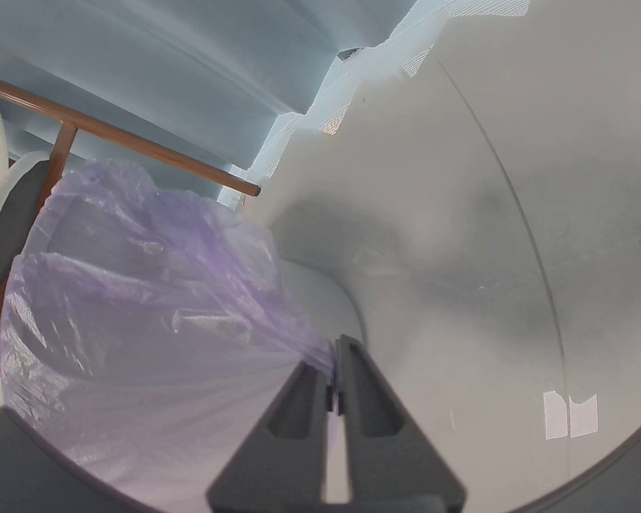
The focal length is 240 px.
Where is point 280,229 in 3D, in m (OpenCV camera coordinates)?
(-0.066, -0.044, 0.387)

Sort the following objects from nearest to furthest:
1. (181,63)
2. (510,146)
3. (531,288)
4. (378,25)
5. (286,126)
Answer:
(531,288) → (510,146) → (378,25) → (181,63) → (286,126)

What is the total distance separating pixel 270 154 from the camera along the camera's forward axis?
502 millimetres

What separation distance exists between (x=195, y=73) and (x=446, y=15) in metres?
0.455

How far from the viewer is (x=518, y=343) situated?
131 millimetres

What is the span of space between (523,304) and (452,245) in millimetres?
73

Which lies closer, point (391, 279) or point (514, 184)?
point (514, 184)

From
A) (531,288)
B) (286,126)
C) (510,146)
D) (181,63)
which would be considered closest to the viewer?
(531,288)

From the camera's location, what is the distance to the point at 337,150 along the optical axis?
0.326 meters

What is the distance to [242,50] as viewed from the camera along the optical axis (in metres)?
0.263

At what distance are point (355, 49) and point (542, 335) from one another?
1.588 ft

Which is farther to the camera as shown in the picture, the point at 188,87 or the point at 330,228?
the point at 188,87

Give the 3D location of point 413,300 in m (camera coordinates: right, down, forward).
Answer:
(0.079, 0.039, 0.200)

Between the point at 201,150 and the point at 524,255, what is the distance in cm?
55.0

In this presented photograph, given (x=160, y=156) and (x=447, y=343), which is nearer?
(x=447, y=343)

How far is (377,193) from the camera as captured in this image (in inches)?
10.00

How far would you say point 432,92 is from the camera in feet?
0.722

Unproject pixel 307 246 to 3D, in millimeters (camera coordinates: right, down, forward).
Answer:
(-19, -14, 325)

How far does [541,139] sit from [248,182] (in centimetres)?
51.7

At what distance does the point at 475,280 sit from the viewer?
6.44 inches

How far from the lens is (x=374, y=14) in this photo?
0.213 meters

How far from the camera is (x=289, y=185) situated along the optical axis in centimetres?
40.1

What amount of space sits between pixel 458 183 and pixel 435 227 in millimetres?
45
